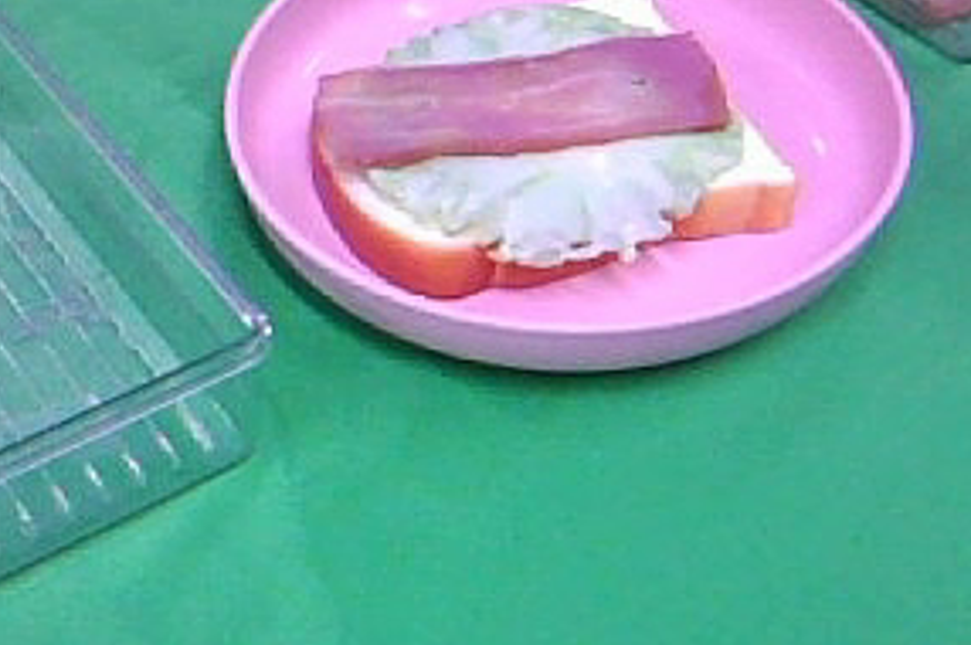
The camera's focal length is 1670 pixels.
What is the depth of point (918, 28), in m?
0.587
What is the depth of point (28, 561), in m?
0.440
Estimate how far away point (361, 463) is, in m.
0.465
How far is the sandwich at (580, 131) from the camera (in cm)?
51.5
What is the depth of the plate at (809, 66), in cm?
50.7
